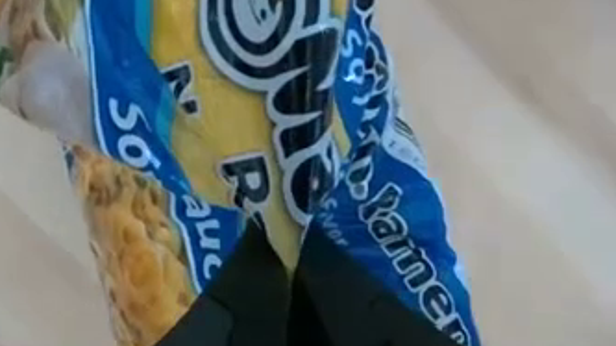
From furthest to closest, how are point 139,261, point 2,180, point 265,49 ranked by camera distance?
point 2,180
point 139,261
point 265,49

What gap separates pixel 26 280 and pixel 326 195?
0.544 ft

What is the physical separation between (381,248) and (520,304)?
0.128 metres

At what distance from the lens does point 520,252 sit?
23.6 centimetres

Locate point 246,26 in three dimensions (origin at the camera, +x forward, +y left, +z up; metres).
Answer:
(0.082, 0.009, 0.020)

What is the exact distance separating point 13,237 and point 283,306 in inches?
6.68

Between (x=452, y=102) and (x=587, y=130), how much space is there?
0.164ft

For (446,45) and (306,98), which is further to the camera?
(446,45)

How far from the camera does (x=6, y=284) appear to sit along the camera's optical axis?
0.691 ft

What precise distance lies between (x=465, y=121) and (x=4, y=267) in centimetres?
17.6

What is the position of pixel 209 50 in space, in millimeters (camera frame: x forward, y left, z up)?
(85, 14, 18)

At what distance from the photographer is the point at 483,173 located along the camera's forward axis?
0.227 metres

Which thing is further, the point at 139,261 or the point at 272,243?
the point at 139,261

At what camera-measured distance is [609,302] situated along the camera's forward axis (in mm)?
246

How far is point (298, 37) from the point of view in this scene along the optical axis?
0.081 m

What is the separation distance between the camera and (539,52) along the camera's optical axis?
220mm

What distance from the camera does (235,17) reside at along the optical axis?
82 millimetres

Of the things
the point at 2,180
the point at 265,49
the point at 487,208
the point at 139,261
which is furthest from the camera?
the point at 487,208

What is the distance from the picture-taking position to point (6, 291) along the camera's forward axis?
211mm

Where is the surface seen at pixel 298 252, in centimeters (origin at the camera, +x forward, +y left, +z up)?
(8.8, 0.2, -1.1)

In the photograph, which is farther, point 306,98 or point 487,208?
point 487,208

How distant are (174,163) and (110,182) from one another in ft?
0.093

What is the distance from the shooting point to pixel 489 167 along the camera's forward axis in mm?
227
